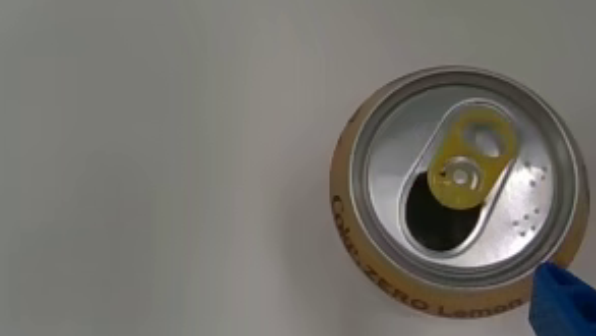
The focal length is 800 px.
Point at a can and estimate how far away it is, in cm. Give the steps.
Pixel: (442, 190)
Edges: (367, 276), (547, 105)
Apparent size = sqrt((547 - 367)^2 + (276 - 105)^2) = 248 px
Physical size: about 6.2 cm
Depth = focal length * physical size / apparent size = 800 * 6.2 / 248 = 20.0 cm
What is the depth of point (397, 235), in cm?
19.5
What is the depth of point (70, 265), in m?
0.332
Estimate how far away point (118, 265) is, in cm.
32.9
